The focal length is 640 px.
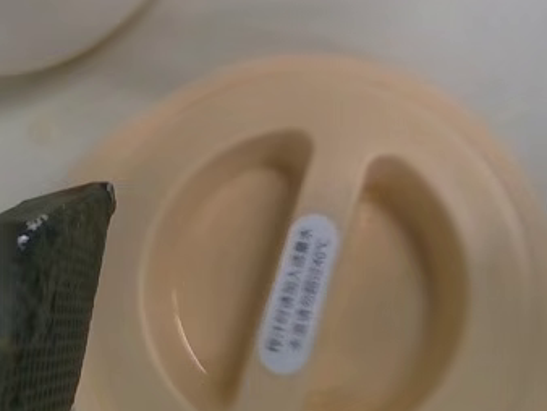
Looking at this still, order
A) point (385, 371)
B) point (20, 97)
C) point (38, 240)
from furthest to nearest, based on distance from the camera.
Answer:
point (20, 97), point (385, 371), point (38, 240)

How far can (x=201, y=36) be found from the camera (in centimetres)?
19.5

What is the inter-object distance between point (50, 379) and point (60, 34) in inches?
5.69

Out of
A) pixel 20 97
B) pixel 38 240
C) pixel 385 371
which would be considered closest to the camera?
pixel 38 240

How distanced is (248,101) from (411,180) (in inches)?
1.82

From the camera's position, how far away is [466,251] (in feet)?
0.494

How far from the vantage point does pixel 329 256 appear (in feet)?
0.483

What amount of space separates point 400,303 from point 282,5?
100 mm

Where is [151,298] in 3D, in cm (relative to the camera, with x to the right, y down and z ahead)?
(-2.9, 2.2, 15.2)

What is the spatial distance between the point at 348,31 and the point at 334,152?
0.056 m

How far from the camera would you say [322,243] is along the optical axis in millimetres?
147

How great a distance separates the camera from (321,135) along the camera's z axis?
158 millimetres

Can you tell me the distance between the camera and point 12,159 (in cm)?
19.0

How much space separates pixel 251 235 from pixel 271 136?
0.99 inches

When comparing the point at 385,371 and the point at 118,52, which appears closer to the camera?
the point at 385,371

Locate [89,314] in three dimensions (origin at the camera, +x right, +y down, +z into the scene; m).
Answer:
(-0.025, 0.015, 0.088)

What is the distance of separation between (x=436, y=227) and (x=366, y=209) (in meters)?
0.017

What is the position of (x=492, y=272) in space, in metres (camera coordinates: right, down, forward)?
(0.050, 0.015, 0.149)

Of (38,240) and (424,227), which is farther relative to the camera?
(424,227)

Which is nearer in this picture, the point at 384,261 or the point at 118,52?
the point at 384,261

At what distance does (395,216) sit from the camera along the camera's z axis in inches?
6.34

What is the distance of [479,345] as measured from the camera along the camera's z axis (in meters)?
0.144

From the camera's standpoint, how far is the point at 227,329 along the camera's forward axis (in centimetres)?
15.3
